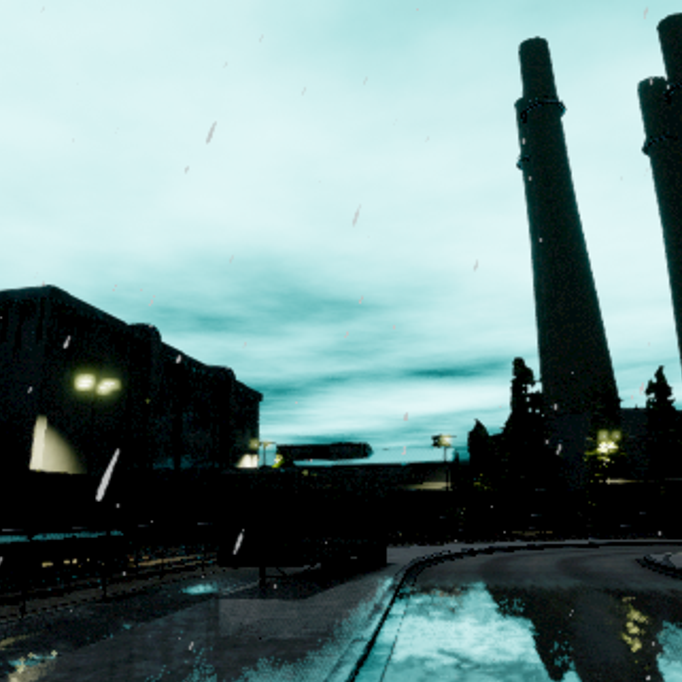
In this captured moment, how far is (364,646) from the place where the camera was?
1327cm

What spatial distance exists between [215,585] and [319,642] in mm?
15220

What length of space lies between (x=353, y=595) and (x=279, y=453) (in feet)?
182

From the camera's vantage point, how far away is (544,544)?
53.5 m

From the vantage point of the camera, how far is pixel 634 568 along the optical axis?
3496 cm

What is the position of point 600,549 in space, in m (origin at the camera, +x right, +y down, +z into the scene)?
(18.53, 14.98, 52.43)

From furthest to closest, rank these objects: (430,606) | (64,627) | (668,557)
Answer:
(668,557), (430,606), (64,627)

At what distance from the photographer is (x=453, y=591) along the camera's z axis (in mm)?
25189

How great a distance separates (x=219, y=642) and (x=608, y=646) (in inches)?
312

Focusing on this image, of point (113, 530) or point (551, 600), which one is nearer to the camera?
point (551, 600)

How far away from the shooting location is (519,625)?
17.7 meters

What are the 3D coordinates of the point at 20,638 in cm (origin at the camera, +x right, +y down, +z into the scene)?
(-727, 666, 1548)

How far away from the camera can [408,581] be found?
93.0ft

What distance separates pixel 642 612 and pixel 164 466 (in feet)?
140

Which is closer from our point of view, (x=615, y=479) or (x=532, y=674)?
(x=532, y=674)

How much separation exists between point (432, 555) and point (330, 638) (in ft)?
92.5

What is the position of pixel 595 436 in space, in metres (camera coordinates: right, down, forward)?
(26.24, 9.82, 74.25)

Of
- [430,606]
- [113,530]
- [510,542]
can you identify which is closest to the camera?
[430,606]

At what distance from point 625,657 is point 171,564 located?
24712 millimetres

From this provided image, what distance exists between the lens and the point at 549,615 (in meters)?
19.5

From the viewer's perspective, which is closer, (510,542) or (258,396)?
(510,542)

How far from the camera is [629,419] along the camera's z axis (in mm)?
80664

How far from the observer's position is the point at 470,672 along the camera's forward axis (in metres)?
12.6
